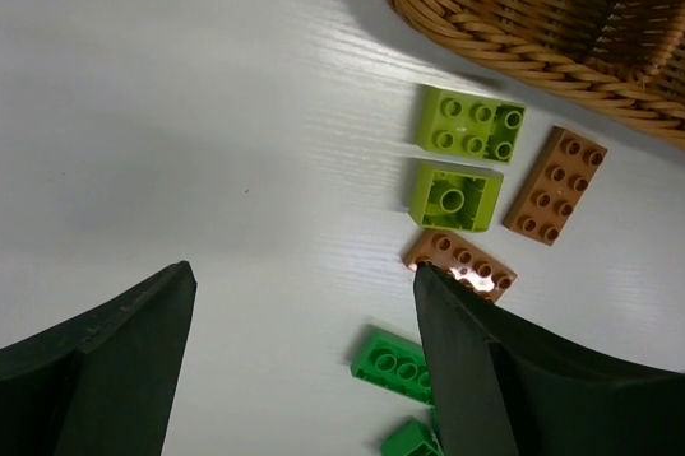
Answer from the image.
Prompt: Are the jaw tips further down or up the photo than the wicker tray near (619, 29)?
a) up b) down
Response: b)

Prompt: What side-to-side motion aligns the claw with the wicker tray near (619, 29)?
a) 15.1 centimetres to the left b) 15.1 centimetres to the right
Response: b)

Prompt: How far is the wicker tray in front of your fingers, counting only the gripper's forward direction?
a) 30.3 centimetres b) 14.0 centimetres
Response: b)

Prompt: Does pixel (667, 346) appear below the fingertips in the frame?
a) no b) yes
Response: b)

